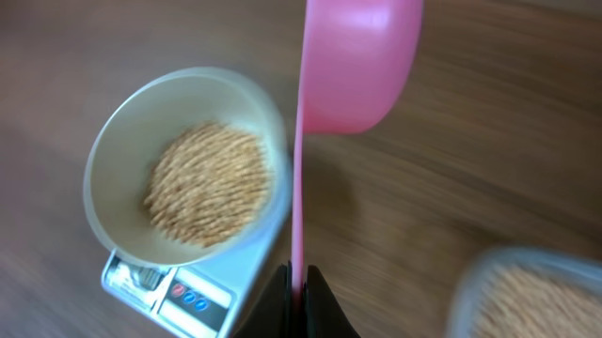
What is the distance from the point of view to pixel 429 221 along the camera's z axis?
0.30 meters

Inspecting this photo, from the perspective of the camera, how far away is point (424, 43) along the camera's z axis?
35.7 cm

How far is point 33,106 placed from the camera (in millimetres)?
433

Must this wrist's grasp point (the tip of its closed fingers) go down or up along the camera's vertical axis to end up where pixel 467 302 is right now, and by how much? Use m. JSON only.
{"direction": "down", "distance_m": 0.059}

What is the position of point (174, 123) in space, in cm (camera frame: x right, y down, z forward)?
(-12.6, -4.6, 31.0)

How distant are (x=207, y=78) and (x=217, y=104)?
3.0 cm

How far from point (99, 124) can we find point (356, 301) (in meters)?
0.39

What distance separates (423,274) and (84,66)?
1.710 ft

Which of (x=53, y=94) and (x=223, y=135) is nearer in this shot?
(x=223, y=135)

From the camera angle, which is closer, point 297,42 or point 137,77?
point 297,42

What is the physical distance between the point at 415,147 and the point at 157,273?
0.29 m

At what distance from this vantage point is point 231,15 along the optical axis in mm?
422

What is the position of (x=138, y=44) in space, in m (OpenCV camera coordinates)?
(-0.229, -0.179, 0.435)

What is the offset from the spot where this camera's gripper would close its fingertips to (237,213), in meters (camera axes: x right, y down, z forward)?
(-0.056, 0.007, 0.189)

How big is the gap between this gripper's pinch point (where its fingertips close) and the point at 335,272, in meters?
0.22

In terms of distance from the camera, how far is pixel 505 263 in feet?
0.69

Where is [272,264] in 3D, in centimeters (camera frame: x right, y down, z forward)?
(-2.6, 9.7, 30.8)

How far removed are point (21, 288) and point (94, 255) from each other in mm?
94

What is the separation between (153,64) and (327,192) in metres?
0.30

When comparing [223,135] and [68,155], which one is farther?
[68,155]

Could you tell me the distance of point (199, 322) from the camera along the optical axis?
11.28 inches

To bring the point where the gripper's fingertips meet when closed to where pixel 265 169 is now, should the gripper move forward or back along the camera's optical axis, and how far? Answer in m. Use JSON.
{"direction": "forward", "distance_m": 0.199}

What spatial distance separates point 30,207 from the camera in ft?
1.25

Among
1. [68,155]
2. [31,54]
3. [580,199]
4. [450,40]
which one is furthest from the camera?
[31,54]

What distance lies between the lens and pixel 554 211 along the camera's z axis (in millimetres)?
280

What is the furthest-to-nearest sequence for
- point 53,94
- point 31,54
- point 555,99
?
point 31,54 > point 53,94 > point 555,99

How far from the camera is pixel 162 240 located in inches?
10.93
